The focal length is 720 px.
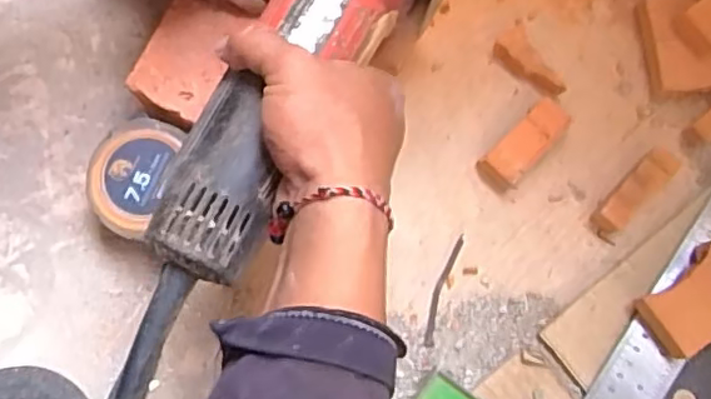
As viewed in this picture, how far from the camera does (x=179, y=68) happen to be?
0.432 m

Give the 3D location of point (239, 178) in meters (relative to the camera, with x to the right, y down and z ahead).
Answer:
(-0.053, -0.010, 0.327)

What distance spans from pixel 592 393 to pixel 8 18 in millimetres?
454

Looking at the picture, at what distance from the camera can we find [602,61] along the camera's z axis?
0.482 m

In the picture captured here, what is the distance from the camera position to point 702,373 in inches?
17.49

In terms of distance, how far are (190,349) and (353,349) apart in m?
0.213

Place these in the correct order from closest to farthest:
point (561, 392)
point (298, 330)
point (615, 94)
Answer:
point (298, 330) < point (561, 392) < point (615, 94)

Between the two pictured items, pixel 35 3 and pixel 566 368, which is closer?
pixel 566 368

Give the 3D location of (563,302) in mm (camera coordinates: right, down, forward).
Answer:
(131, 64, 456)

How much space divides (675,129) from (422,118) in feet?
0.547

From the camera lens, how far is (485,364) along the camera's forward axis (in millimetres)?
448

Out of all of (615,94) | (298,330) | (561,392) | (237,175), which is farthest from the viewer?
(615,94)

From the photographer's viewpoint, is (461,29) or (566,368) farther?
(461,29)

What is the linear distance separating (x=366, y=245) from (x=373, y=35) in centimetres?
12.7

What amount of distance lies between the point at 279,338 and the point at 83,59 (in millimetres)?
305

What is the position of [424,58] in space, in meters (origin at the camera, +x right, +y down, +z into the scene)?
(0.047, -0.095, 0.484)

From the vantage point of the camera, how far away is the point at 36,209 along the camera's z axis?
469 millimetres

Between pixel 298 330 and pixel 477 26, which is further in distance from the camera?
pixel 477 26

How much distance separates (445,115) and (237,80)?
0.585ft

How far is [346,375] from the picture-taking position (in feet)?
0.853

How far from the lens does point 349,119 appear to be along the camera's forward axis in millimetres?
310

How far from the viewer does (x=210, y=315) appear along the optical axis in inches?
17.74

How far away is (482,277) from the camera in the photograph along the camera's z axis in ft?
1.506
